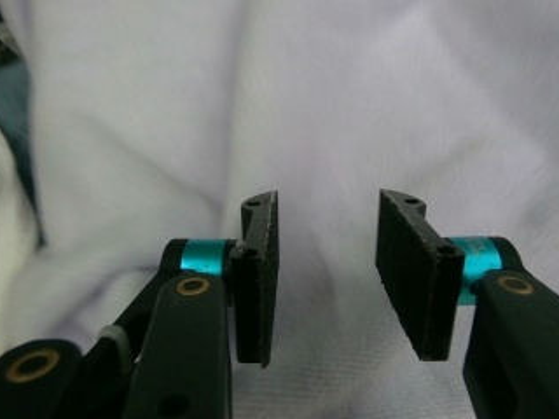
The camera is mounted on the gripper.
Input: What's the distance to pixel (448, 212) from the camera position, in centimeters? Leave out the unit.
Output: 17.8
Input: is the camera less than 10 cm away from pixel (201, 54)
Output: No.
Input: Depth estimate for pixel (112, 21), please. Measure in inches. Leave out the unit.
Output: 7.5
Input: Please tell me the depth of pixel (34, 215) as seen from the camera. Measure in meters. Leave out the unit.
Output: 0.245
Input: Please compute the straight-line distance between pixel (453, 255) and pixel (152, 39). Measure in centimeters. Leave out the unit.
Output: 17.9
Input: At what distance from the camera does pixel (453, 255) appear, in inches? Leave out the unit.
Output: 2.9
